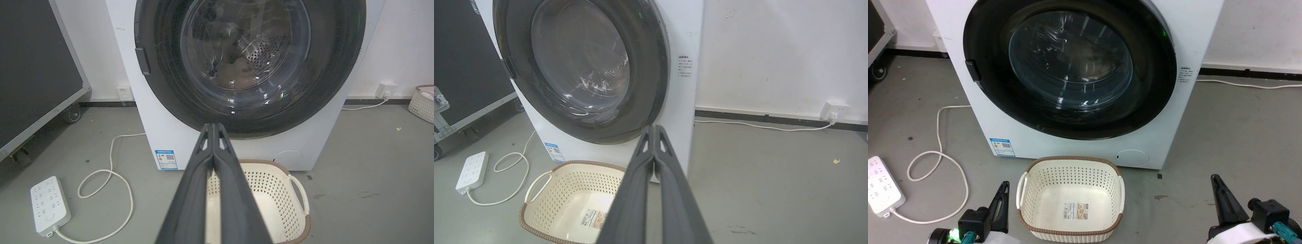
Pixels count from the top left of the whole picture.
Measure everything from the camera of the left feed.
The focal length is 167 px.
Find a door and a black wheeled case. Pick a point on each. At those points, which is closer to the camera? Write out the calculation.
Door: pixel (162, 88), depth ~ 43.4 cm
Black wheeled case: pixel (34, 68), depth ~ 72.5 cm
Depths: 43.4 < 72.5
Answer: door
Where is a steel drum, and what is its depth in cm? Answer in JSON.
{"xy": [261, 54], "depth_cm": 44.2}
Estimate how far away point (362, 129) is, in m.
0.89
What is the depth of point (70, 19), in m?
0.86
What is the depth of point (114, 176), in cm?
69.3
